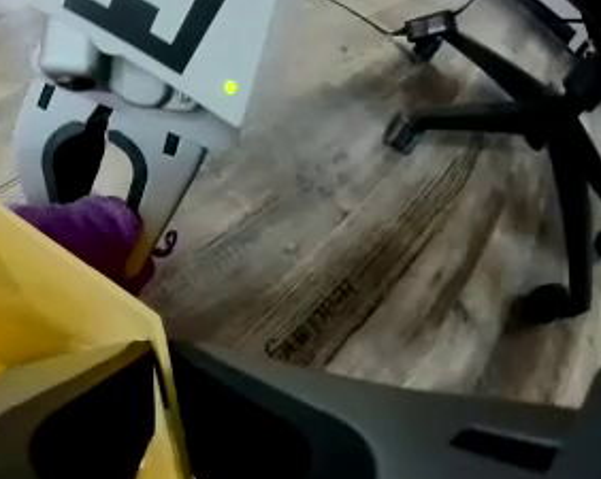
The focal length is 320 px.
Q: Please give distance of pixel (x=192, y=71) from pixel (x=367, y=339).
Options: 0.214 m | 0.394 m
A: 0.394 m
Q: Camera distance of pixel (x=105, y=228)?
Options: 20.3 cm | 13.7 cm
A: 13.7 cm
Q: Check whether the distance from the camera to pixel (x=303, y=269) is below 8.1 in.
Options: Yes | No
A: No
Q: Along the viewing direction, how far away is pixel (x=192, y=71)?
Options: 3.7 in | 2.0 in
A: 3.7 in
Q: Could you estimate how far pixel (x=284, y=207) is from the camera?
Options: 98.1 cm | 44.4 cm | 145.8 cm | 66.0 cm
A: 44.4 cm
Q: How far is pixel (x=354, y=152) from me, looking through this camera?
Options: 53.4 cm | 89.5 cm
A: 53.4 cm
